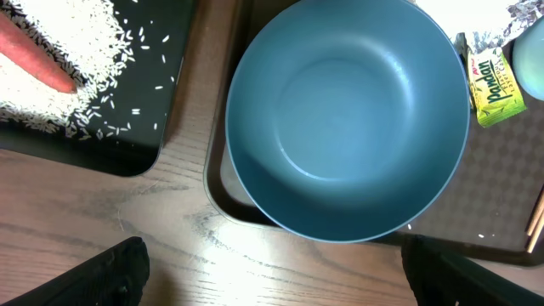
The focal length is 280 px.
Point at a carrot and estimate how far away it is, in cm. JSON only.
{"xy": [19, 49], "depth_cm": 20.7}
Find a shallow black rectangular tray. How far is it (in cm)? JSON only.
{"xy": [484, 205], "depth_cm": 30.2}
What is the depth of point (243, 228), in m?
0.280
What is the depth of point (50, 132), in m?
0.238
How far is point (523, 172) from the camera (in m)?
0.300
